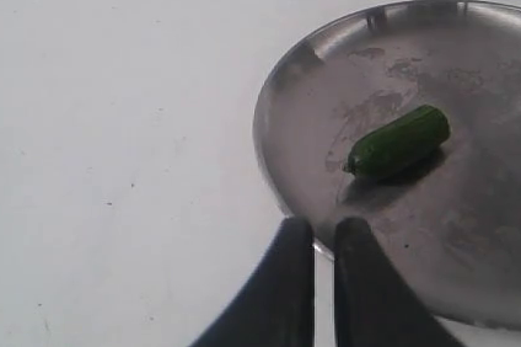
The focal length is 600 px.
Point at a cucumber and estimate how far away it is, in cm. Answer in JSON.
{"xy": [407, 139], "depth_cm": 31.9}
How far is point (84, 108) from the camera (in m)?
0.364
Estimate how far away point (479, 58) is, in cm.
40.4
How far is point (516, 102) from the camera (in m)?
0.371
